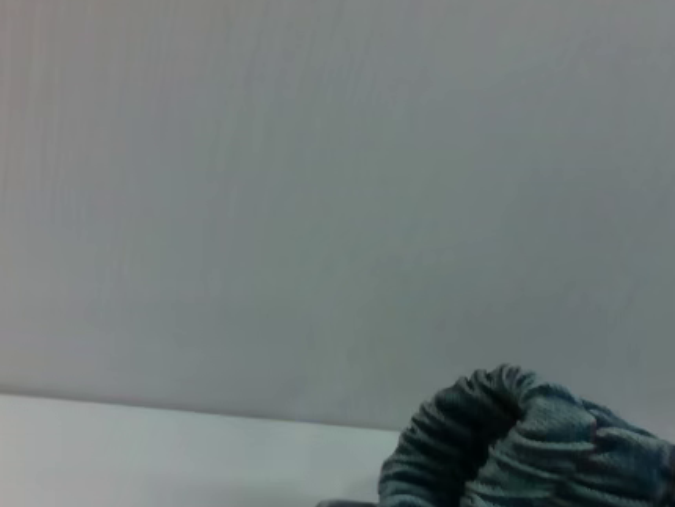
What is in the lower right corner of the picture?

It is a piece of dark, bluish-green gathered fabric.

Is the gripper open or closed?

Can't tell; the gripper isn't clearly visible.

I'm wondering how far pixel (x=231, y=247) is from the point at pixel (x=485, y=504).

10.2 centimetres

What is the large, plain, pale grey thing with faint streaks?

It looks like a flat, upright surface, such as a wall or panel.

